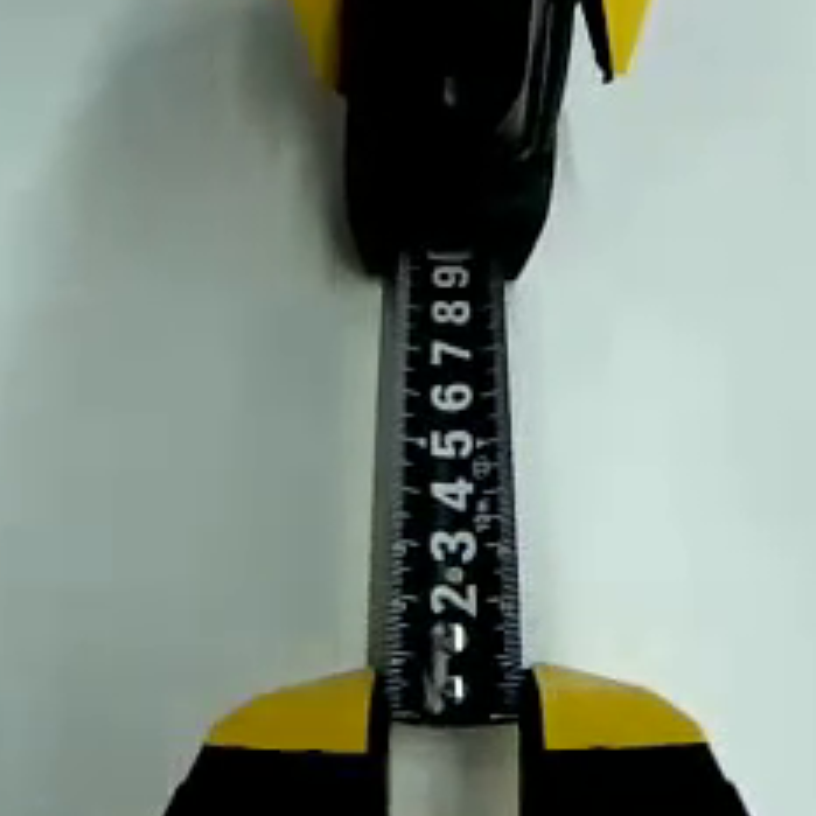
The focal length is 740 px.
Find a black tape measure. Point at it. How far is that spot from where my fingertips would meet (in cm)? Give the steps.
Where the fingertips would meet: pixel (484, 664), depth ~ 12.5 cm
Black tape measure: pixel (453, 660), depth ~ 11.6 cm
Ahead = object depth - fingertip depth = 11.6 - 12.5 = -0.9 cm
Right of the fingertips ~ -0.5 cm
Down from the fingertips ~ -0.6 cm
Straight-line distance = sqrt(ahead**2 + right**2 + down**2) = sqrt((-0.9)**2 + (-0.5)**2 + (-0.6)**2) = 1.2 cm
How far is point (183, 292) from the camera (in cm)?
17.0
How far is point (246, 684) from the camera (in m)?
0.123
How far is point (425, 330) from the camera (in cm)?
14.8
